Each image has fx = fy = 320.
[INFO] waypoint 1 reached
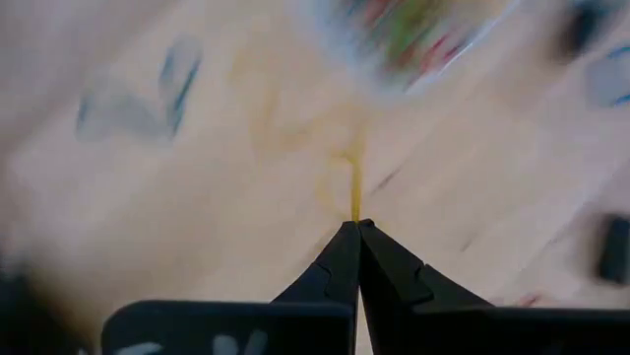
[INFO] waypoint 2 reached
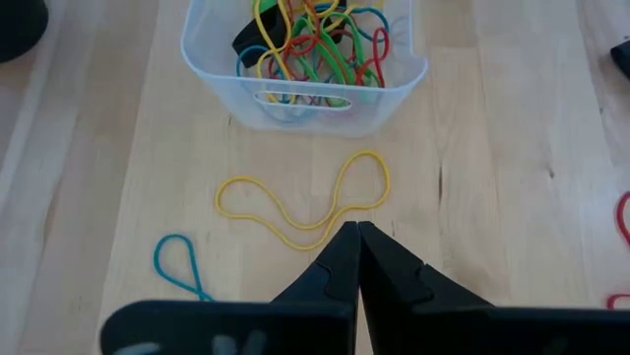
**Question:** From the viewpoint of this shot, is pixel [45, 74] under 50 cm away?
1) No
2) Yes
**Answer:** 2

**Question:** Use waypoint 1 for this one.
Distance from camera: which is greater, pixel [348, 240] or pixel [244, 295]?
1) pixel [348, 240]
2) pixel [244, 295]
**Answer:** 2

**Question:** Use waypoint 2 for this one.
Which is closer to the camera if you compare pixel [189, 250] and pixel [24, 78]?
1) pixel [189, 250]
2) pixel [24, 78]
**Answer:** 1

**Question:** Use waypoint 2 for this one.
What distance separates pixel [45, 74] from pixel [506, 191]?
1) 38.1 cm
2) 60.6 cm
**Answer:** 1

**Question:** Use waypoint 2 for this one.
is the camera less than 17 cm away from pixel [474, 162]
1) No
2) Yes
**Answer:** 1

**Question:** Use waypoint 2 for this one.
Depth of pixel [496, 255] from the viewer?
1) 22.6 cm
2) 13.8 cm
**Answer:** 1

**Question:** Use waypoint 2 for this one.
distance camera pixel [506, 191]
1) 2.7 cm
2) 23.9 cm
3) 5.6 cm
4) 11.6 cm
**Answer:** 2

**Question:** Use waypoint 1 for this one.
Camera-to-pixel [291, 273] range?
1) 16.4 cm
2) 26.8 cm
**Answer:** 2

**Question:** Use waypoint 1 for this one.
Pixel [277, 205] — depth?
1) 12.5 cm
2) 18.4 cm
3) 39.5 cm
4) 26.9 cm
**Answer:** 4

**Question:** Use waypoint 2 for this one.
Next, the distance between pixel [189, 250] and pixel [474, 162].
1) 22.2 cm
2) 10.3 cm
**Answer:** 1

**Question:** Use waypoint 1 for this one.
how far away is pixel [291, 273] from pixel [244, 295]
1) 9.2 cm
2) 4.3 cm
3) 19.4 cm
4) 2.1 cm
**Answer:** 2

